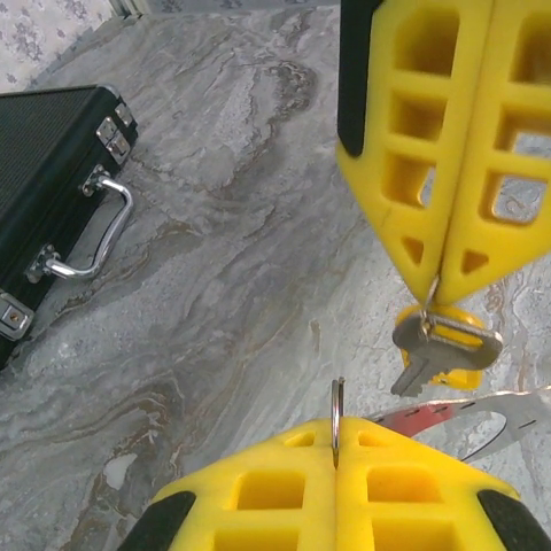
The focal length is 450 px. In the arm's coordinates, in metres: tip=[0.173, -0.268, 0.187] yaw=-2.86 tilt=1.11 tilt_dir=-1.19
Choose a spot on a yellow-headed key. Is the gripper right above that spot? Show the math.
Yellow-headed key: pixel (448, 346)
Where the gripper would land: (402, 549)
Offset right in the picture ≈ 0.026 m
Offset up in the picture ≈ 0.021 m
Picture right, in the arm's axes = (cos(yaw), sin(yaw)) = (cos(-2.86), sin(-2.86)) = (-0.961, -0.278)
Picture up, in the arm's axes = (-sin(yaw), cos(yaw)) = (0.278, -0.961)
Move = offset right × picture right + offset up × picture up = 0.026 × (-0.961, -0.278) + 0.021 × (0.278, -0.961) = (-0.019, -0.027) m
New position = tip + move = (0.173, -0.268) + (-0.019, -0.027) = (0.154, -0.295) m
Distance to move = √((-0.019)² + (-0.027)²) = 0.033 m
Lined up (within 0.02 m)? 0.033 ≥ 0.02, so no
